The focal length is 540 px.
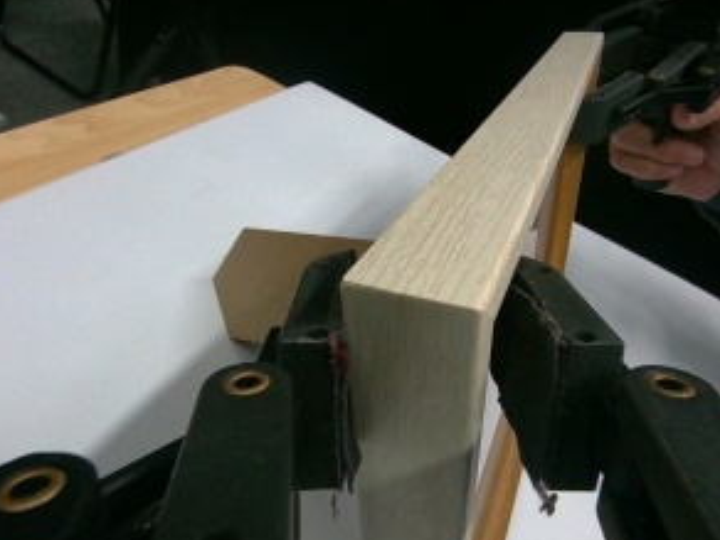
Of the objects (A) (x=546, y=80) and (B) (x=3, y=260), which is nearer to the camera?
(A) (x=546, y=80)

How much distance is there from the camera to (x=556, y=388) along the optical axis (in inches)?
2.87

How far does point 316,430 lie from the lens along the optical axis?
0.255 ft

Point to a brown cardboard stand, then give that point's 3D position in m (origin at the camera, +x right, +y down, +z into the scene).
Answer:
(267, 282), at (-0.048, 0.007, 0.283)

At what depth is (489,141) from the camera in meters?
0.14

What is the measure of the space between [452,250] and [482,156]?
0.05 meters

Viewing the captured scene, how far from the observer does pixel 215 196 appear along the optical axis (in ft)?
1.26

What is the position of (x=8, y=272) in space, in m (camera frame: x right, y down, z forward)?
(-0.182, 0.001, 0.281)

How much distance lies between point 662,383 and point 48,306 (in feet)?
0.93

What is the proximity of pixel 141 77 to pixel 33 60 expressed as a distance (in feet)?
1.45

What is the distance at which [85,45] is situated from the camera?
177.7cm

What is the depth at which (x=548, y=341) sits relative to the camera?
75 mm

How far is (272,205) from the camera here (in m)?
0.40

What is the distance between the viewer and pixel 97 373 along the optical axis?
0.833 feet

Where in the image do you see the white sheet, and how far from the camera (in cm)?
(77, 255), 30.4 cm

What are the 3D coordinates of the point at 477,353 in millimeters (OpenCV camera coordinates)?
(16, 11, 71)

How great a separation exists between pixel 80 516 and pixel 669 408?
2.58 inches

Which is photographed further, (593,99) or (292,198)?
(292,198)

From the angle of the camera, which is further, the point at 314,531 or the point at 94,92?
the point at 94,92
